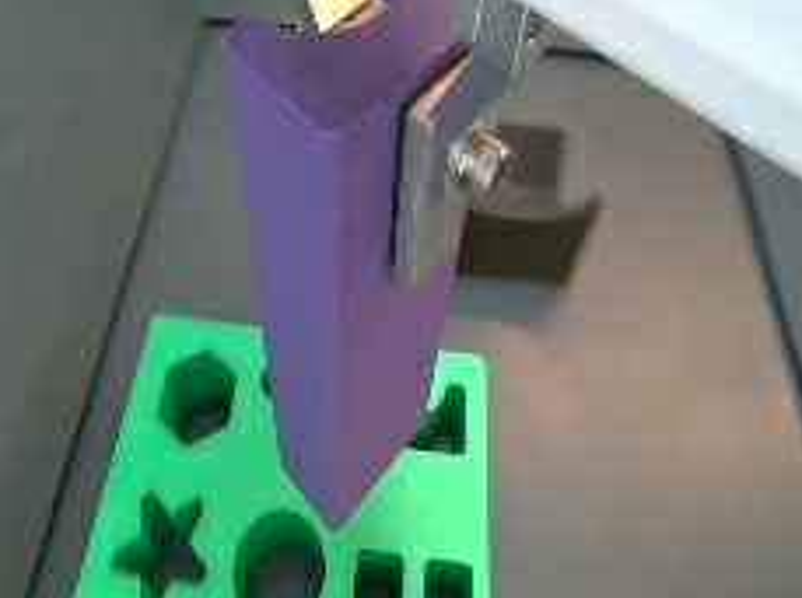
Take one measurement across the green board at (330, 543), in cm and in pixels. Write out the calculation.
Physical size ≈ 22.6 cm
Edge pixels: (92, 543), (485, 543)
Apparent size = 485 - 92 = 393 px
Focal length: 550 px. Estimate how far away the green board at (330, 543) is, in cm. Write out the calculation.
Depth = focal length × physical size / apparent size = 550 × 22.6 / 393 = 31.6 cm
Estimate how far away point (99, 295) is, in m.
0.428
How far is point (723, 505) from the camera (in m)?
0.376
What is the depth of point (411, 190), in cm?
12.9
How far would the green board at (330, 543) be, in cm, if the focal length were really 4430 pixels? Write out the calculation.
Depth = focal length × physical size / apparent size = 4430 × 22.6 / 393 = 254.8 cm
